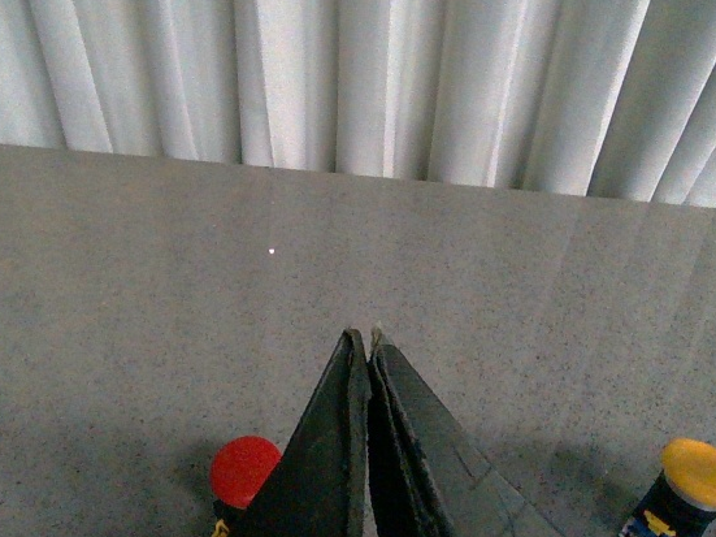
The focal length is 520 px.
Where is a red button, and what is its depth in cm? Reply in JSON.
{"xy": [244, 470], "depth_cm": 26.4}
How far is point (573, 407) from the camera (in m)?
0.392
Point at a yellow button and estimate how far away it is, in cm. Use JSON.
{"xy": [695, 477], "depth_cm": 26.2}
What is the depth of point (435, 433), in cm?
7.1
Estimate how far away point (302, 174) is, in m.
0.756
